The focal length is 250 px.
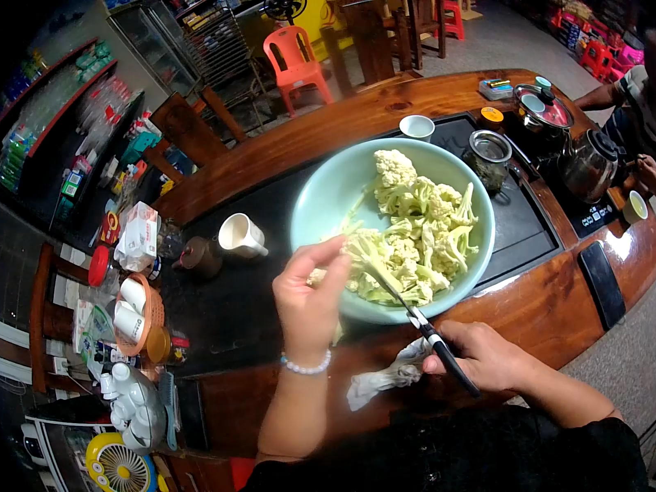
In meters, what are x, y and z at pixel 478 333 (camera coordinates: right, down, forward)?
(0.160, 0.092, 0.224)

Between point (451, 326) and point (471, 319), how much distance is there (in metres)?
0.11

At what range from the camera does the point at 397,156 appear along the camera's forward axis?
15.89 inches

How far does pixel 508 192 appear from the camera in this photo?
0.41m

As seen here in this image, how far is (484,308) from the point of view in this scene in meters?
0.33

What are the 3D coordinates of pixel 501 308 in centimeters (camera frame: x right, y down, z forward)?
(27.5, 9.7, 32.6)

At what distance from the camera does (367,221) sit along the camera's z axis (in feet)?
1.55

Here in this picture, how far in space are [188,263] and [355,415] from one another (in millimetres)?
447

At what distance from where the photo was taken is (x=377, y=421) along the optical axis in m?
0.32

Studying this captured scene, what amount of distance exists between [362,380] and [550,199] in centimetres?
50.9

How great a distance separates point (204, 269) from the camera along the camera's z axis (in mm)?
517

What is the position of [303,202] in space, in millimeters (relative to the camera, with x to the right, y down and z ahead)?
(-41, -71, 411)

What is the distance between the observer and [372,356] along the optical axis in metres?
0.39

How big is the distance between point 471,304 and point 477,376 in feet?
0.58

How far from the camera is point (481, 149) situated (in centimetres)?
36.9

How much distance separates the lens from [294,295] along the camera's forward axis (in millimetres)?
241

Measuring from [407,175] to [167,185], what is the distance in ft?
6.45
